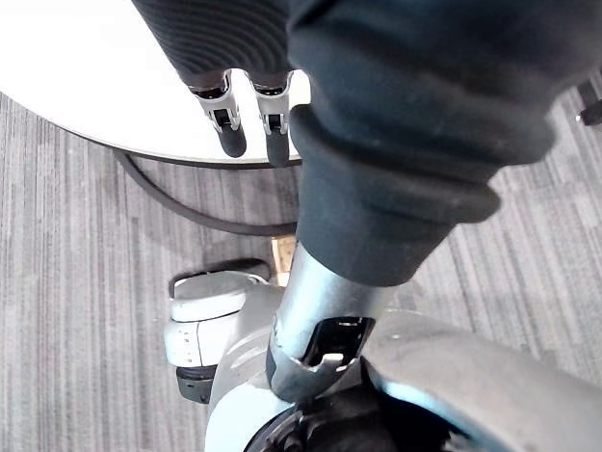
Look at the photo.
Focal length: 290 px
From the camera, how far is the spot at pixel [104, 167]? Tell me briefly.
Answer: The spot at pixel [104, 167] appears at a camera distance of 64.7cm.
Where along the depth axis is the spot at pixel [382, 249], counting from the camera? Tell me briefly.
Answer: The spot at pixel [382, 249] appears at a camera distance of 6.9cm.
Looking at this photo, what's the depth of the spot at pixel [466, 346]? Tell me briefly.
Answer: The estimated depth of the spot at pixel [466, 346] from the camera is 11.9cm.
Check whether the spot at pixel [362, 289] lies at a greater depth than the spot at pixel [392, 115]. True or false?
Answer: True.
